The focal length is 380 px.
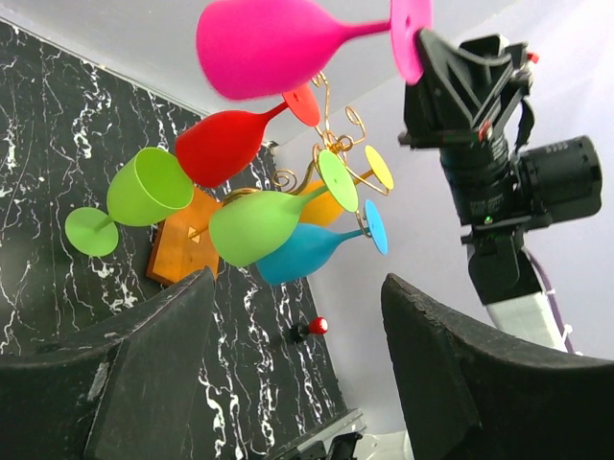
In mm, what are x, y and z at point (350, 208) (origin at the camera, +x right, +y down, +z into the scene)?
(54, -26, 404)

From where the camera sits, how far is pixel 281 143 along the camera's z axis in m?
1.121

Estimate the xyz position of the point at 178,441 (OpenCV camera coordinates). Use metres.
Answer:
(-0.036, 0.062, 0.110)

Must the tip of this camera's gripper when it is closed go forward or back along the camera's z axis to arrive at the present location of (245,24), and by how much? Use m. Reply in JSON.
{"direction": "forward", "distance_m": 0.130}

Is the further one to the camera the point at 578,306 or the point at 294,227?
the point at 578,306

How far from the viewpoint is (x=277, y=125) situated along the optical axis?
103.2 centimetres

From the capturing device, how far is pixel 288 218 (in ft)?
1.436

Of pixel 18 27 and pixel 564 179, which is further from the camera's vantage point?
pixel 18 27

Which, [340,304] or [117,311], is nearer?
[117,311]

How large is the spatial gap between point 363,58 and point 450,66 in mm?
669

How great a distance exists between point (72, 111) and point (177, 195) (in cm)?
26.0

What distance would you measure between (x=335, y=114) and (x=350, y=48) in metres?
0.217

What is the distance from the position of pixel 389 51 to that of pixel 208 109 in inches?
17.50

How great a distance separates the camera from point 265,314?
0.759 meters

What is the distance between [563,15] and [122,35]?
33.39 inches

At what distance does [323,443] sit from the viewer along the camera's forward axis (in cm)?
74.1

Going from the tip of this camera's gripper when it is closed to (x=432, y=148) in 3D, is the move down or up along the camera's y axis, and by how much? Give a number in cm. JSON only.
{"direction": "up", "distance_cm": 9.1}

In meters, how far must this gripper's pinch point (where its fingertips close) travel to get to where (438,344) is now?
0.072

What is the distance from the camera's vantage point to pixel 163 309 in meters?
0.101

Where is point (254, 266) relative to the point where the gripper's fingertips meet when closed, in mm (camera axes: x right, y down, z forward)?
(-93, 54, 645)

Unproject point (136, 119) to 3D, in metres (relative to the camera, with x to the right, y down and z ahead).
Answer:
(-0.299, -0.208, 0.685)

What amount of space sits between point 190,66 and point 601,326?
2.987ft

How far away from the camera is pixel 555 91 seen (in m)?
0.728

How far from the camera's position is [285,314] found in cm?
81.4

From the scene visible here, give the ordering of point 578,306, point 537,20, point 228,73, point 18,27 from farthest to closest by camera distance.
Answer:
1. point 537,20
2. point 578,306
3. point 18,27
4. point 228,73

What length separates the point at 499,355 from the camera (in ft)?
0.224

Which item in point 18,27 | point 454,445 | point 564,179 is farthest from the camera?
point 18,27
